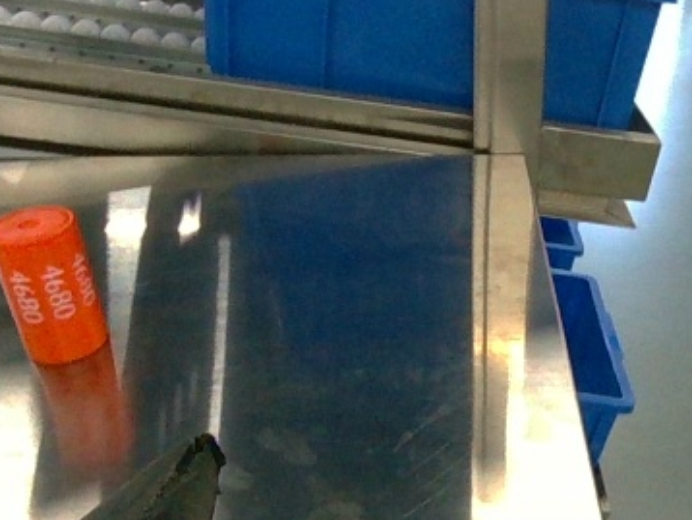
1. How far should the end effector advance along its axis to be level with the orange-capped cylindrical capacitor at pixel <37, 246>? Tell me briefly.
Around 0.297 m to go.
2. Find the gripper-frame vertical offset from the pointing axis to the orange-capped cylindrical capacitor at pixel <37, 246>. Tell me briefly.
The gripper should go 0.126 m down.
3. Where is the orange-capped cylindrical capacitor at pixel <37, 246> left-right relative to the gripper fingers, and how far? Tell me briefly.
Around 0.244 m left.
